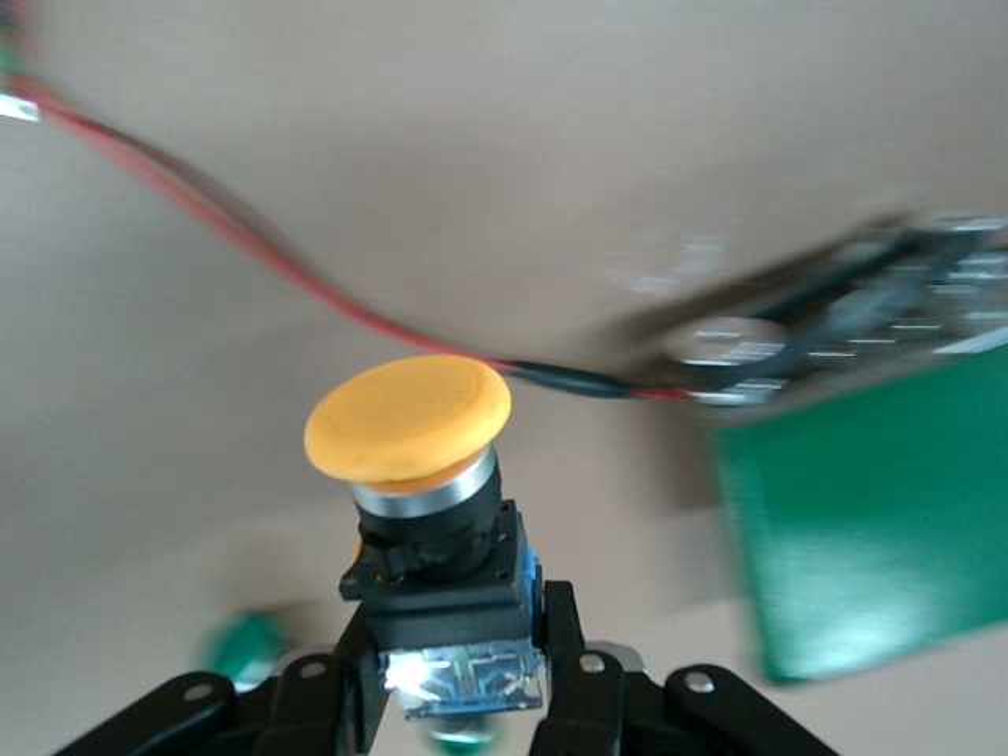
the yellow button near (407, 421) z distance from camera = 11 centimetres
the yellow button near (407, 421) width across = 4 centimetres
